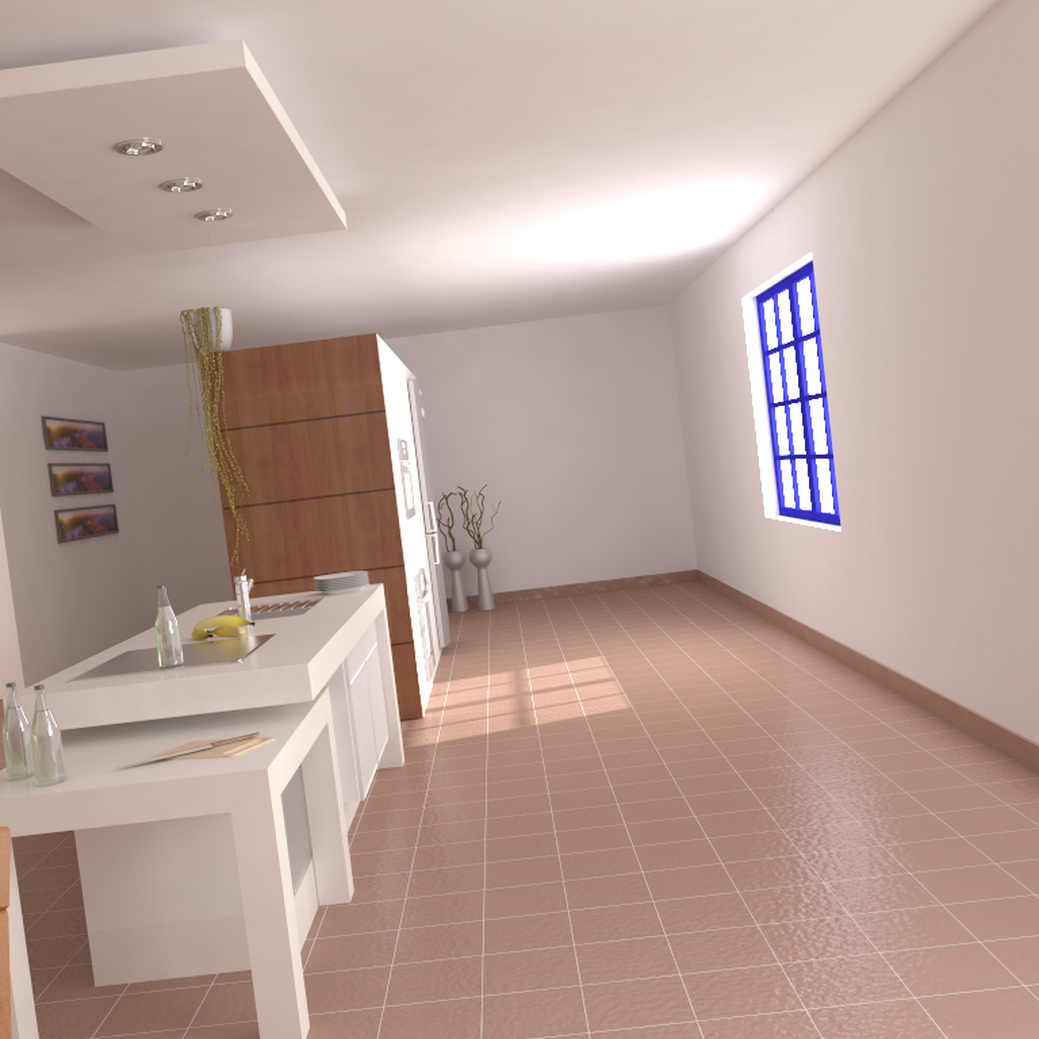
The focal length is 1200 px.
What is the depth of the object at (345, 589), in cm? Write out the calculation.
Edges: (315, 585), (368, 586)
Physical size ~ 22.6 cm
Size in pixels = sqrt((368 - 315)**2 + (586 - 585)**2) = 53 px
Distance from the camera = focal length * physical size / size in pixels = 1200 * 22.6 / 53 = 511.7 cm
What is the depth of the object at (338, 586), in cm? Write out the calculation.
Edges: (315, 585), (367, 585)
Physical size ~ 22.1 cm
Size in pixels = 367 - 315 = 52 px
Distance from the camera = focal length * physical size / size in pixels = 1200 * 22.1 / 52 = 510.0 cm
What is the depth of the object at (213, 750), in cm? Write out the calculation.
Edges: (154, 757), (273, 736)
Physical size ~ 29.9 cm
Size in pixels = sqrt((273 - 154)**2 + (757 - 736)**2) = 121 px
Distance from the camera = focal length * physical size / size in pixels = 1200 * 29.9 / 121 = 296.5 cm
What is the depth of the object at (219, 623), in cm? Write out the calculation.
Edges: (194, 635), (251, 621)
Physical size ~ 19.5 cm
Size in pixels = sqrt((251 - 194)**2 + (635 - 621)**2) = 59 px
Distance from the camera = focal length * physical size / size in pixels = 1200 * 19.5 / 59 = 396.6 cm
